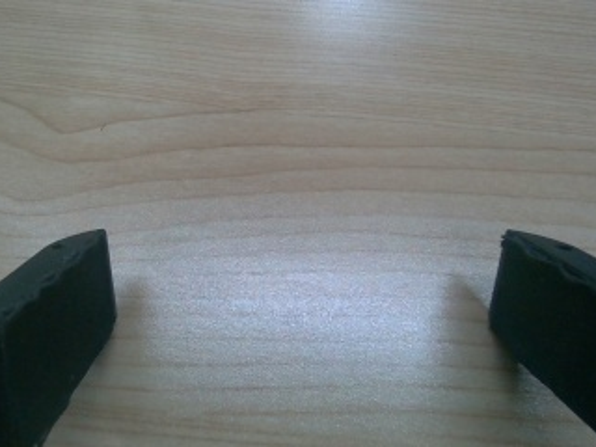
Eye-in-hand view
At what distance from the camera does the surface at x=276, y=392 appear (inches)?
3.6in
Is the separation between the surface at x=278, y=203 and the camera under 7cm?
no
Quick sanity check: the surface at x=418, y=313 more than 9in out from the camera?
no
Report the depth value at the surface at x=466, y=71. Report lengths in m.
0.141m
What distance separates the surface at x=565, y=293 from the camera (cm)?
7.2cm
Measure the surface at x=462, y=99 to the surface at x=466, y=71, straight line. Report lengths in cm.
1.3cm
